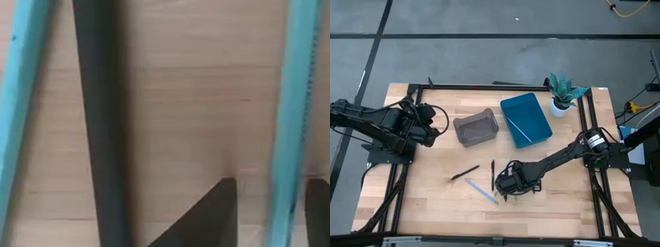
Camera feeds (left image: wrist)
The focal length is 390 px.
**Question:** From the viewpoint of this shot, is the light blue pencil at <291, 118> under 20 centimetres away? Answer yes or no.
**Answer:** yes

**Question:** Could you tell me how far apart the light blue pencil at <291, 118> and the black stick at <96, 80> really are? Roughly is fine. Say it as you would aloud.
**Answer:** five centimetres

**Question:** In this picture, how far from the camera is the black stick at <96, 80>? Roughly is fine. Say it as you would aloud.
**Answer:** nine centimetres

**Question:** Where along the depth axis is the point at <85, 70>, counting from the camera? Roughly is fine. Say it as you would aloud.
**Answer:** nine centimetres

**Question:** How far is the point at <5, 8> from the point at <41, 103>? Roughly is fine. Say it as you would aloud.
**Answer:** two centimetres

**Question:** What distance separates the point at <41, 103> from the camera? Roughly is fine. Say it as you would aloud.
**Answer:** ten centimetres

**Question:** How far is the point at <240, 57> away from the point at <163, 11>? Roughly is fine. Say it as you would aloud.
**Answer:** two centimetres

